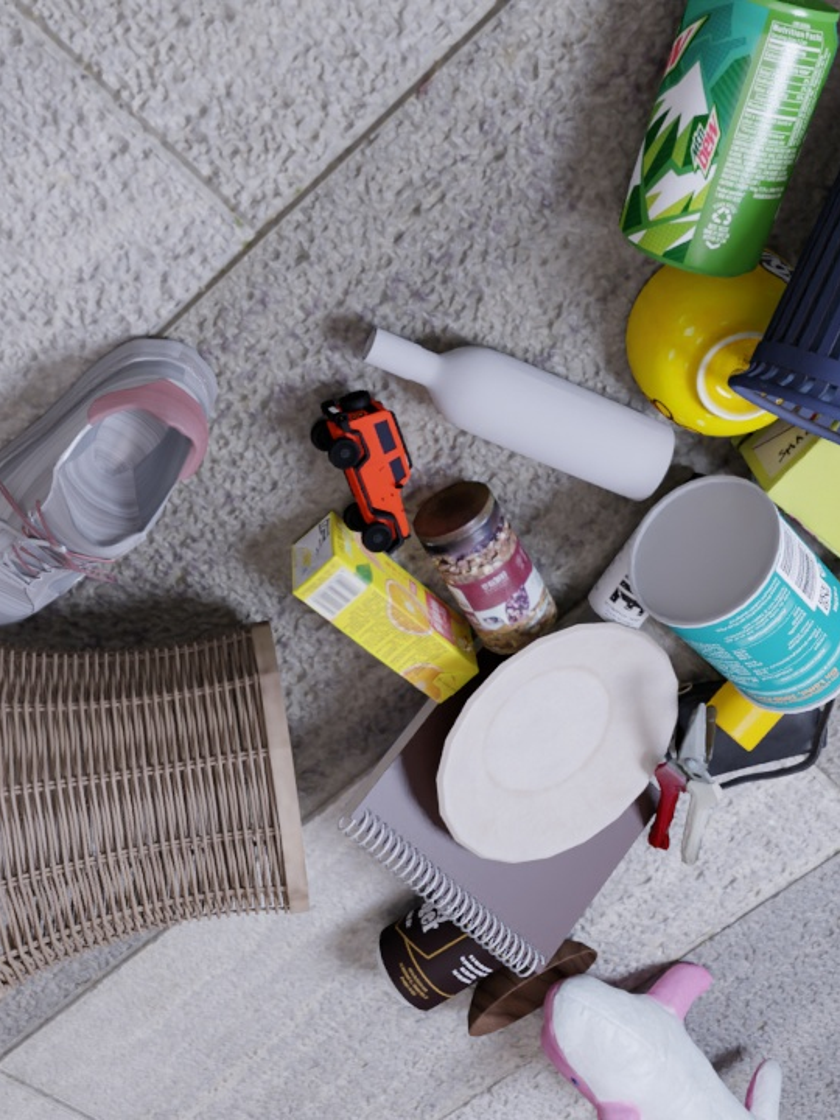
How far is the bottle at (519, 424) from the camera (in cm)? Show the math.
Edges: (368, 342), (667, 470)
Real span ≈ 19.8 cm
Span in the image = √((667 − 368)² + (470 − 342)²) = 325 px
Focal length ≈ 1430 px
Depth = focal length × real span / span in the image = 1430 × 19.8 / 325 = 87.1 cm
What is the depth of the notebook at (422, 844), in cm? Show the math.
Edges: (392, 746), (597, 893)
Real span ≈ 17.9 cm
Span in the image = √((597 − 392)² + (893 − 746)²) = 252 px
Depth = focal length × real span / span in the image = 1430 × 17.9 / 252 = 101.6 cm
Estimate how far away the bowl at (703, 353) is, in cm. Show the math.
Edges: (706, 275), (706, 435)
Real span ≈ 9.6 cm
Span in the image = 435 − 275 = 160 px
Depth = focal length × real span / span in the image = 1430 × 9.6 / 160 = 85.8 cm
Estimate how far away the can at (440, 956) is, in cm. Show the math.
Edges: (396, 989), (472, 937)
Real span ≈ 7.1 cm
Span in the image = √((472 − 396)² + (989 − 937)²) = 92 px
Depth = focal length × real span / span in the image = 1430 × 7.1 / 92 = 110.4 cm
